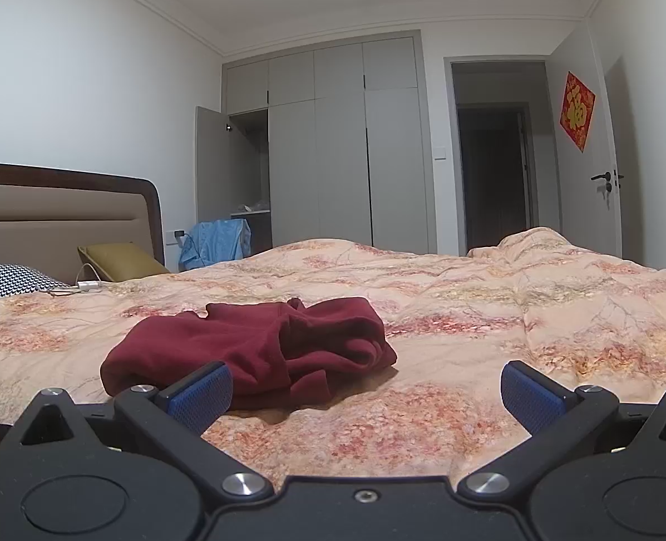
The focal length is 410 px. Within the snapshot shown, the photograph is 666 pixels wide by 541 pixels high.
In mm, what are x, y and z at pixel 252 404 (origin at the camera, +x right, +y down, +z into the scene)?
(-68, 111, 331)

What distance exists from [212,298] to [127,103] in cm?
217.4

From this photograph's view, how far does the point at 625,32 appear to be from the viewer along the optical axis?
6.385 ft

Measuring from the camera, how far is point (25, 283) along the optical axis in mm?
1099

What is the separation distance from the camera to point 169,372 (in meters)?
0.323

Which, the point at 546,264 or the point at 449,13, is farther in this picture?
the point at 449,13

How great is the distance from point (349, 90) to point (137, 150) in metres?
1.726

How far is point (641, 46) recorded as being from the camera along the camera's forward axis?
1.795 meters

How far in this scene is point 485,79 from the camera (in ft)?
12.216

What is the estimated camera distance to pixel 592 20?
2.380m

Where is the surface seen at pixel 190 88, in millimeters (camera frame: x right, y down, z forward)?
(-1186, -1466, 3034)

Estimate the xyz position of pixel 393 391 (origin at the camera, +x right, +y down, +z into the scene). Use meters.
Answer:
(0.049, 0.100, 0.333)

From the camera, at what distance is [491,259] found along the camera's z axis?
1358 mm

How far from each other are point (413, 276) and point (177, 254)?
2286 mm

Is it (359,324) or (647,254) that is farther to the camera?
(647,254)

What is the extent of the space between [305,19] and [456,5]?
4.290 feet

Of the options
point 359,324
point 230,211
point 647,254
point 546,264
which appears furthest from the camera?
point 230,211

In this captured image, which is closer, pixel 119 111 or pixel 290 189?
pixel 119 111

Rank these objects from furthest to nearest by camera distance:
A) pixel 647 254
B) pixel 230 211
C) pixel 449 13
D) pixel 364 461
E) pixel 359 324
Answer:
pixel 230 211, pixel 449 13, pixel 647 254, pixel 359 324, pixel 364 461

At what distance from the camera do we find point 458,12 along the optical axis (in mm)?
2812

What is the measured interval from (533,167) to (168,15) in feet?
12.615

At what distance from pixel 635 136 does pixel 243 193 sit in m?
3.311

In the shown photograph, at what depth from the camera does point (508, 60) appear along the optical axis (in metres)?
2.814
